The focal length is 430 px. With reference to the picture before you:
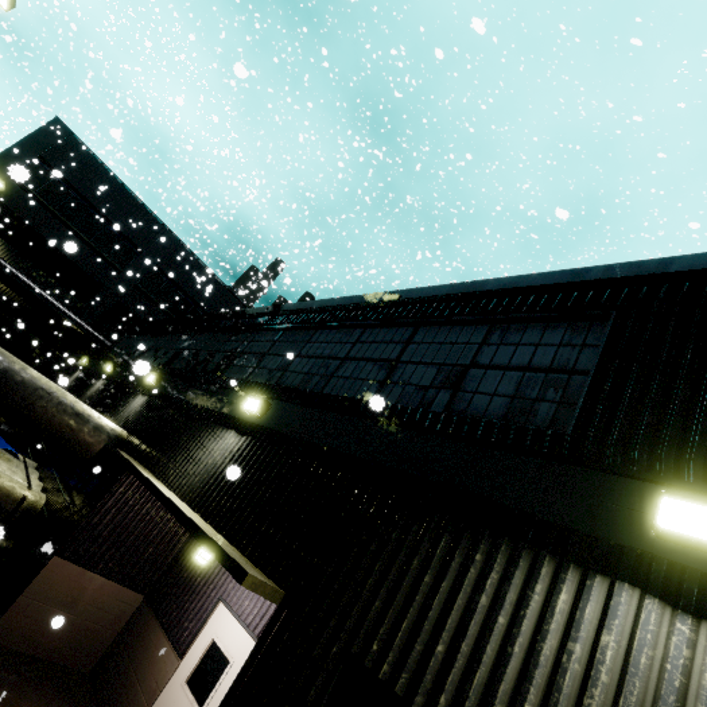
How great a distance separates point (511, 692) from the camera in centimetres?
261

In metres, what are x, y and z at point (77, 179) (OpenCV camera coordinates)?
(-16.07, -10.14, 25.74)

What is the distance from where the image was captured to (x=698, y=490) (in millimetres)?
2664

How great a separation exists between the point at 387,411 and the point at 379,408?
62 centimetres

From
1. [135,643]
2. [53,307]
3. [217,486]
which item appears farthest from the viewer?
[53,307]

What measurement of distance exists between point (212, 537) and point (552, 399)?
3783mm

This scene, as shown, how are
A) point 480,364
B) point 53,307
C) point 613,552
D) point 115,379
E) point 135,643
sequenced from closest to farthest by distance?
point 613,552 < point 480,364 < point 135,643 < point 115,379 < point 53,307

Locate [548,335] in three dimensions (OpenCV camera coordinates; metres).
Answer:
(2.12, -0.19, 4.58)

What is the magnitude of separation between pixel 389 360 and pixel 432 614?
344cm

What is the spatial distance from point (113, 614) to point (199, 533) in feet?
19.1

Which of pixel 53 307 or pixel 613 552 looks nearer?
pixel 613 552

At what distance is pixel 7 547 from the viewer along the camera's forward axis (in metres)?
9.15

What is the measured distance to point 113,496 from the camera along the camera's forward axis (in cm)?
870

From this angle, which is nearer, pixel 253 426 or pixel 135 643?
pixel 253 426

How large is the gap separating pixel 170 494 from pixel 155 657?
11.6 feet

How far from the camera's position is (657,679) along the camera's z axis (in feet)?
7.40

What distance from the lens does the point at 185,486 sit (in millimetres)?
6917

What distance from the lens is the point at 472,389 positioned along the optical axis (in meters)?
4.74

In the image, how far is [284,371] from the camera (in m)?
7.95

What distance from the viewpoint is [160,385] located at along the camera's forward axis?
11.5m

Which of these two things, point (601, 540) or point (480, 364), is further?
point (480, 364)

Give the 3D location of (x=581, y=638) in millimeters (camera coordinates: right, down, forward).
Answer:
(1382, 1730, 2574)

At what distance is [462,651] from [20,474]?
11.6 meters
